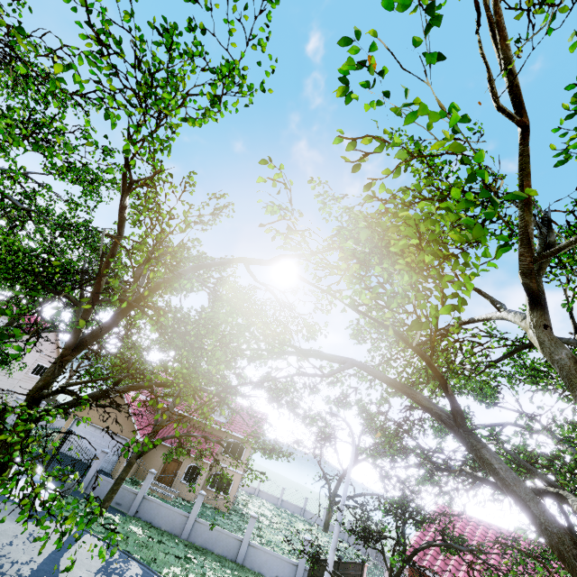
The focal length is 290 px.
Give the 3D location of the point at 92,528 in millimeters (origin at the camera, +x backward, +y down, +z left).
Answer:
(-14914, 12421, 10137)

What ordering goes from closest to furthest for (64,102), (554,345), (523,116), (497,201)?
(497,201) → (554,345) → (523,116) → (64,102)

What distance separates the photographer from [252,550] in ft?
58.9

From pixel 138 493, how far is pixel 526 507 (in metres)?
22.5

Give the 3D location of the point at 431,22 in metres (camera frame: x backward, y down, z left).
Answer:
(-2.03, -1.87, -1.01)

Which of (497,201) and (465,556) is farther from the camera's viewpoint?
(465,556)

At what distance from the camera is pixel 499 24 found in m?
4.74

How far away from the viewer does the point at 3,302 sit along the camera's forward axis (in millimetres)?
9258

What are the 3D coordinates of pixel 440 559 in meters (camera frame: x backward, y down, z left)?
(-16.12, 15.14, -8.49)

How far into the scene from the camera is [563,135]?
511cm

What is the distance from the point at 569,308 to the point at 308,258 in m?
6.97

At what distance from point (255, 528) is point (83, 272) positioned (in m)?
26.4

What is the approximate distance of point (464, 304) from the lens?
2555mm

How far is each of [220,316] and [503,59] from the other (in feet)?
22.9

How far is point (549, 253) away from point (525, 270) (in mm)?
431

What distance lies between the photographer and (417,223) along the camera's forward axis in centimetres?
230

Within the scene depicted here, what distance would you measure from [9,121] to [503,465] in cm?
835

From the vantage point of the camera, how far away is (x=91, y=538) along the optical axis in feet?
45.9

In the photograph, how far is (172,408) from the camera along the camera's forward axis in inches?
755

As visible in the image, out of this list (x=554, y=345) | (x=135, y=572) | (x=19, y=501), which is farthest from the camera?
(x=19, y=501)

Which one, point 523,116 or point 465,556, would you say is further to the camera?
point 465,556

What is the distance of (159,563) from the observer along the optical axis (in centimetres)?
1416

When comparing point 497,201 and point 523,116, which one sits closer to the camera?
point 497,201
